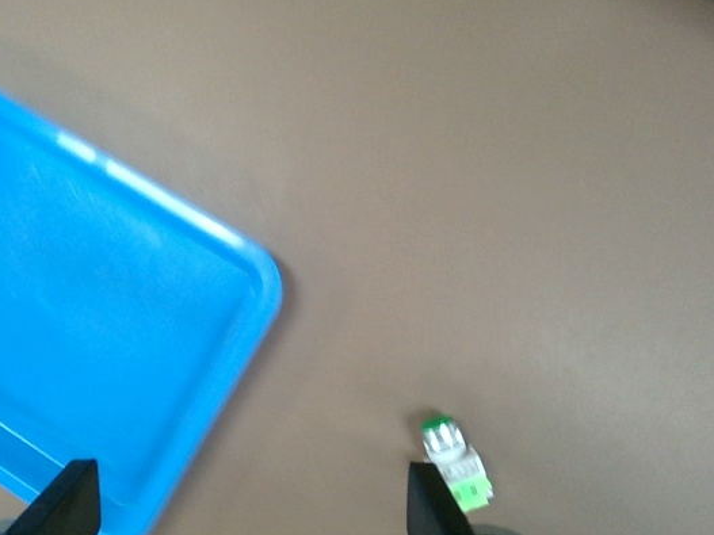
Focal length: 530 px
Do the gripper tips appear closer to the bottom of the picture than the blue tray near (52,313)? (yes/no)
Yes.
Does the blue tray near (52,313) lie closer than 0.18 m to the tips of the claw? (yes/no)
No.
